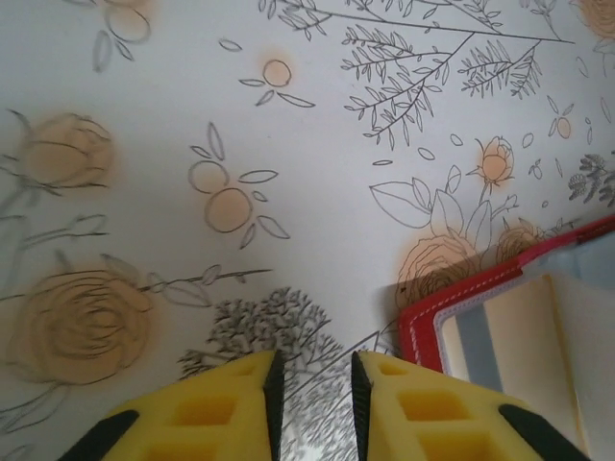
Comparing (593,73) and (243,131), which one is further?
(593,73)

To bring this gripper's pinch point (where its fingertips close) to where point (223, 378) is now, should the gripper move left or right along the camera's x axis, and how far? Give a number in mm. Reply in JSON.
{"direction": "left", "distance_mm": 19}

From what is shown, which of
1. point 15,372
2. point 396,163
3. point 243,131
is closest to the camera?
point 15,372

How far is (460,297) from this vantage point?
0.400ft

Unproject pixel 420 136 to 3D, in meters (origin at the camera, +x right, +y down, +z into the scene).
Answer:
(0.038, -0.033, 0.129)

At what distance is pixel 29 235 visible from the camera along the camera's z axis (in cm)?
8.2

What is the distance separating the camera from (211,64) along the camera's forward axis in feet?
0.329

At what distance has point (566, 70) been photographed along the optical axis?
0.542 feet

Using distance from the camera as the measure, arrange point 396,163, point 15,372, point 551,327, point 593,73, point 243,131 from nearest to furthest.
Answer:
point 15,372, point 243,131, point 396,163, point 551,327, point 593,73

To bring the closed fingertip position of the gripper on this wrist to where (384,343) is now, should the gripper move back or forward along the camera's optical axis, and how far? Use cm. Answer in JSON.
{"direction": "forward", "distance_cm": 2.5}

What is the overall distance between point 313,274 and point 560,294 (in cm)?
10.4

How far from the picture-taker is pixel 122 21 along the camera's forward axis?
0.092 m

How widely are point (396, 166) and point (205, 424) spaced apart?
0.310 feet

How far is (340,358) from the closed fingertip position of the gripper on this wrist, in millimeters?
20

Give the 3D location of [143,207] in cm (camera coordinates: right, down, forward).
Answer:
(-4.1, -0.6, 9.2)

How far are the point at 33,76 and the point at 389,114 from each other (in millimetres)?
97

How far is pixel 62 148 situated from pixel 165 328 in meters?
0.049

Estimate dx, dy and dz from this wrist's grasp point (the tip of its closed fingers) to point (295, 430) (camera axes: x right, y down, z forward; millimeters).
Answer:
(-6, 22, 11)

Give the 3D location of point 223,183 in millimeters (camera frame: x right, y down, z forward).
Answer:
(-23, -13, 100)

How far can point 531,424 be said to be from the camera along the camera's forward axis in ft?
0.189

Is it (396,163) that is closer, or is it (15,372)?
(15,372)

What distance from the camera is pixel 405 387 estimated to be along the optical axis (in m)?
0.070

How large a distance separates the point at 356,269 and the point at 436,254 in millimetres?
32

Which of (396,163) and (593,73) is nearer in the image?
(396,163)

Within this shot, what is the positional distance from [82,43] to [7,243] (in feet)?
0.161

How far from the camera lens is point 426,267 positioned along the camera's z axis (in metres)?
0.127

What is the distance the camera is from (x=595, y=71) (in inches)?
6.87
